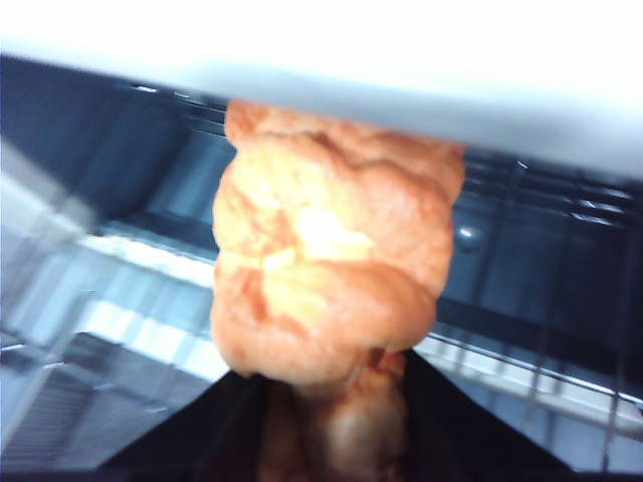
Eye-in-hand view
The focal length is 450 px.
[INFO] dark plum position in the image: not in frame
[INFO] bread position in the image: column 327, row 261
